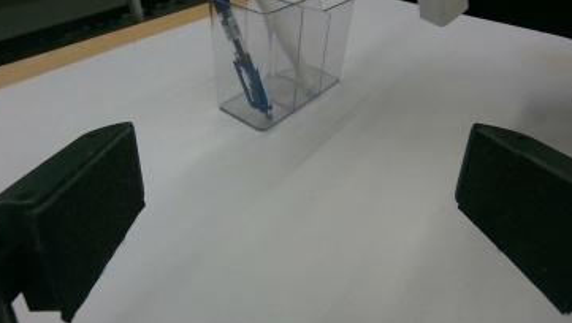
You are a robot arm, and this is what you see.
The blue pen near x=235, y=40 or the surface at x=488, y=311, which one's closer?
The surface at x=488, y=311 is closest.
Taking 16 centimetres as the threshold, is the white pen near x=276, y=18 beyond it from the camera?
Yep.
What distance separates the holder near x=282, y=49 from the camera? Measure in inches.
Roughly 10.3 inches.
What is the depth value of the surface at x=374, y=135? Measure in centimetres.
I'd say 30.1 centimetres.
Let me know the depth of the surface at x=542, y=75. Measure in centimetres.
Roughly 39.8 centimetres.
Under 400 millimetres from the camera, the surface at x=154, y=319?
Yep.
